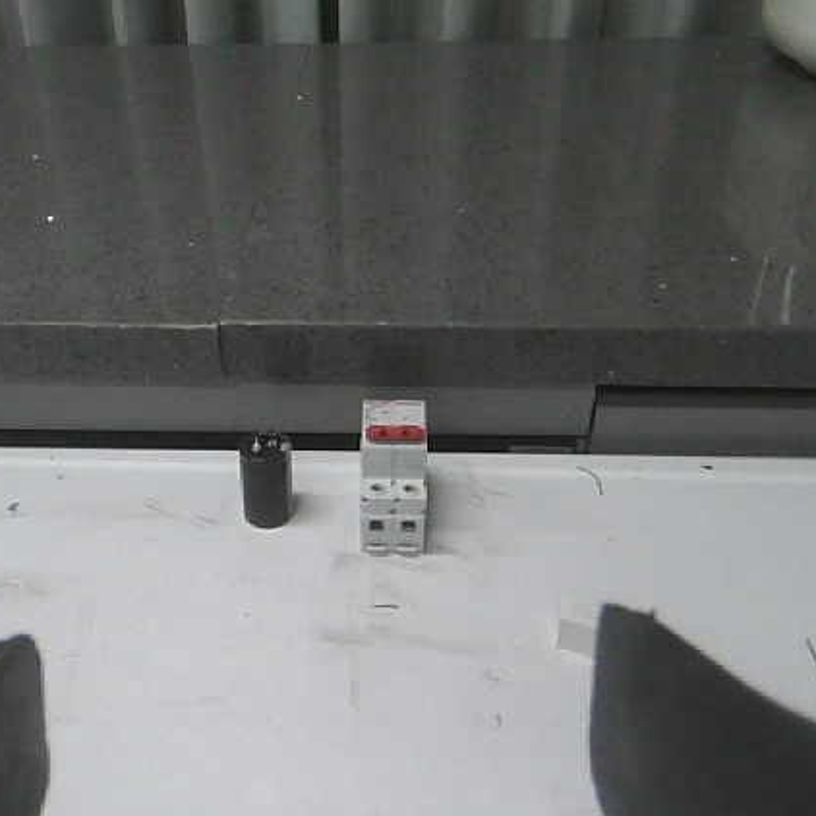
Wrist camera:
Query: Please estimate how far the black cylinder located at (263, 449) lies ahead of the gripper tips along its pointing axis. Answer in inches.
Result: Approx. 15.6 inches.
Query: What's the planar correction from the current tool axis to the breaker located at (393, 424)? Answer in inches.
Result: Right by 1.6 inches and down by 3.9 inches.
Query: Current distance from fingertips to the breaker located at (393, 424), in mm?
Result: Approx. 396 millimeters.
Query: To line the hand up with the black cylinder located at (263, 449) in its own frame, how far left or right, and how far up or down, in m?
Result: Left by 0.030 meters and down by 0.118 meters.
